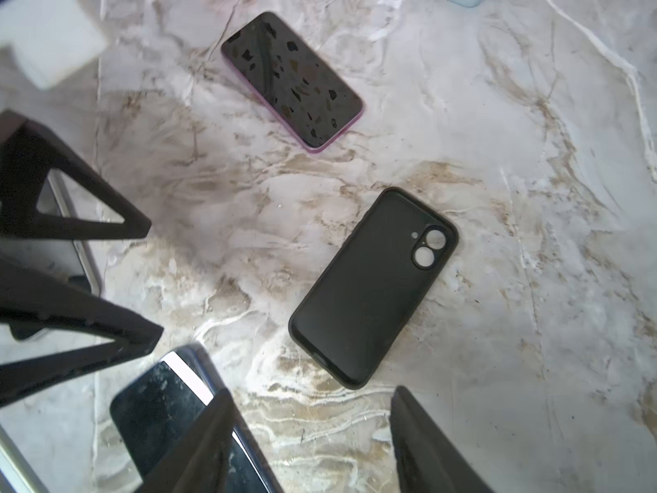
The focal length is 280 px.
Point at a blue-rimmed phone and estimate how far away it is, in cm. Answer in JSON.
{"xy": [163, 401], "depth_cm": 20.7}
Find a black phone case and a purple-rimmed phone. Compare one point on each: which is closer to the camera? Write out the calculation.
Black phone case: at (372, 286), depth ~ 23.0 cm
Purple-rimmed phone: at (291, 81), depth ~ 26.6 cm
Compare the depths: 23.0 < 26.6
Closer: black phone case
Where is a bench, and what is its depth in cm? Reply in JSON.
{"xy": [543, 214], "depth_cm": 24.2}
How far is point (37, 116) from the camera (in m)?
0.275
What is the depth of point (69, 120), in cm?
27.3
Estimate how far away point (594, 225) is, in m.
0.238
